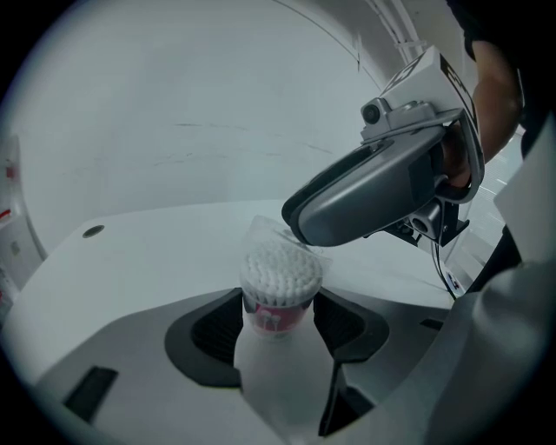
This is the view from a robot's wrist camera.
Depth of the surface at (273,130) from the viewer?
~60.3 centimetres.
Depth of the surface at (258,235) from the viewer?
~27.9 centimetres.
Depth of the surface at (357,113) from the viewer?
~84.0 centimetres.
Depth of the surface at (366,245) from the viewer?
~28.6 centimetres.
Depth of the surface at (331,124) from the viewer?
~76.4 centimetres.
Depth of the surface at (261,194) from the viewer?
~72.0 centimetres.
